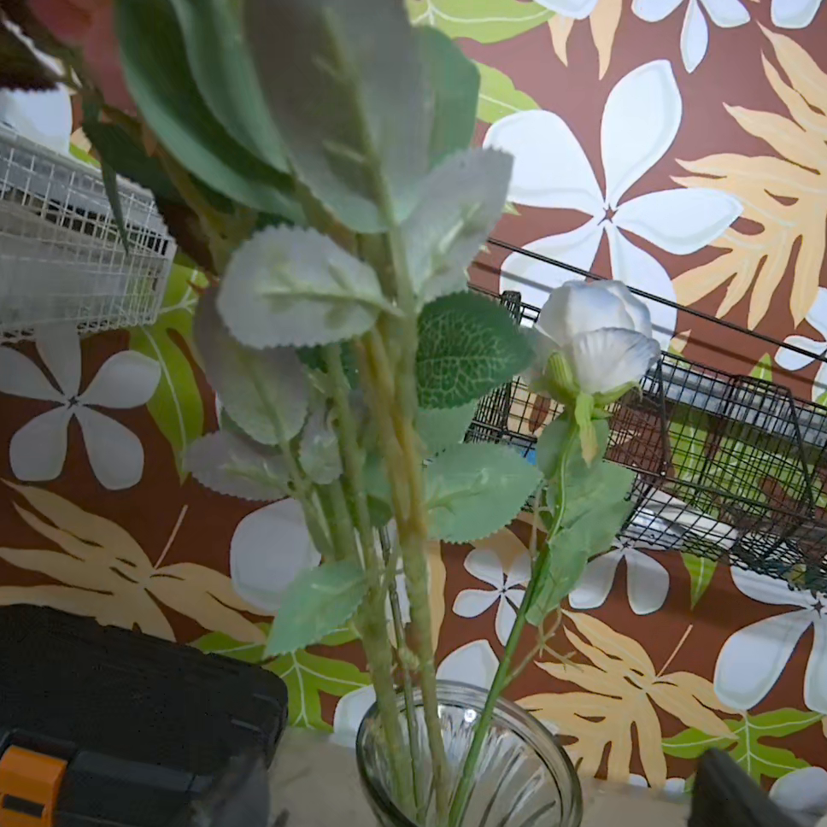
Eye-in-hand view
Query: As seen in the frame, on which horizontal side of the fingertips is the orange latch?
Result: Left
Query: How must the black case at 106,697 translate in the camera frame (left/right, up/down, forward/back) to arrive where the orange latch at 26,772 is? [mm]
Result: Left by 15mm; down by 23mm; back by 53mm
